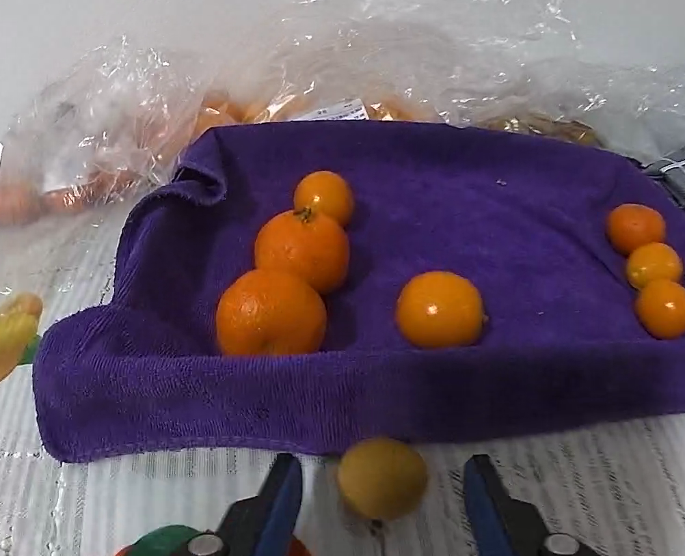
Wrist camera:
**what is distance of point x=246, y=522 to the camera
Report lengths in m. Leave out the unit.**
0.077

**Estimate depth: point x=463, y=384. Report lengths in m. Leave out the unit.**
0.126

**Give me the depth of point x=67, y=240. Report lengths in m. Leave out the unit.**
0.243

**Checking: how far is point x=234, y=243 from point x=246, y=522? Report lengths in m. Leave out the unit.**
0.165

**What is the distance between the camera and point x=234, y=243? Report lengths in m. Leave out the unit.**
0.222

**i need the depth for point x=173, y=412
Report lengths in m. Leave out the unit.**
0.126

**What distance separates point x=379, y=220 from point x=275, y=261? Report lengths in m. Leave out the unit.**
0.088

**Find the real distance, not the image one, between point x=463, y=384 and point x=173, y=412. Report lengths in m. Leave out the unit.**
0.096

